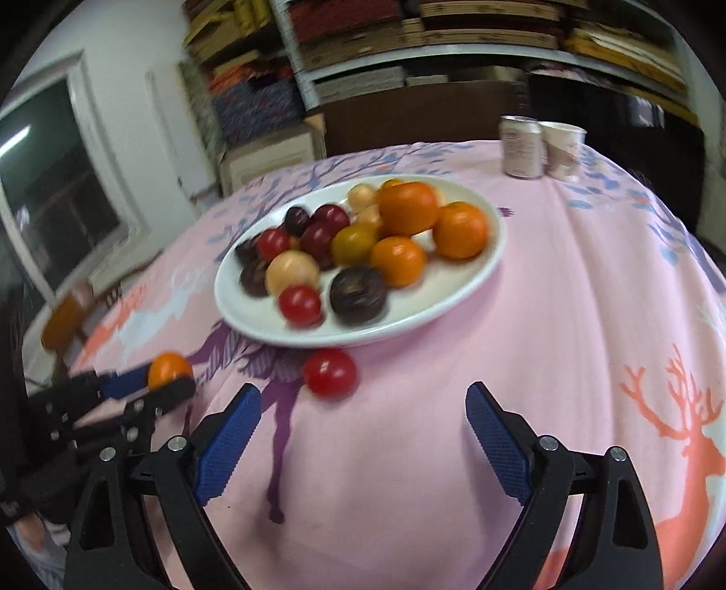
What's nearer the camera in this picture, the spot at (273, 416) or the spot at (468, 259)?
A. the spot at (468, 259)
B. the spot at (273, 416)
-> B
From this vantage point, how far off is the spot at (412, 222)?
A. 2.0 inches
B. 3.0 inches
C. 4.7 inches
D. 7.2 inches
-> D
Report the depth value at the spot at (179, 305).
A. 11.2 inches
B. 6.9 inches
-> A
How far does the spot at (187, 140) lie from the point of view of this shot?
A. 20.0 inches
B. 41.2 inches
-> B
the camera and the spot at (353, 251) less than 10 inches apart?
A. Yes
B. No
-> A
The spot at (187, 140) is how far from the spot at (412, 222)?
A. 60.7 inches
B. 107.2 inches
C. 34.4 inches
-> A
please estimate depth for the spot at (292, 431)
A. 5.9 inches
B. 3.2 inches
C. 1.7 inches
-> A
